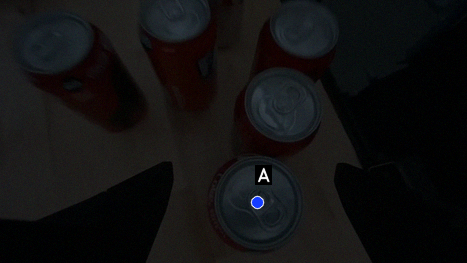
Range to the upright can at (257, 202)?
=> Approximately 5.6 inches.
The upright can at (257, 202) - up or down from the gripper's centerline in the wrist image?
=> Down.
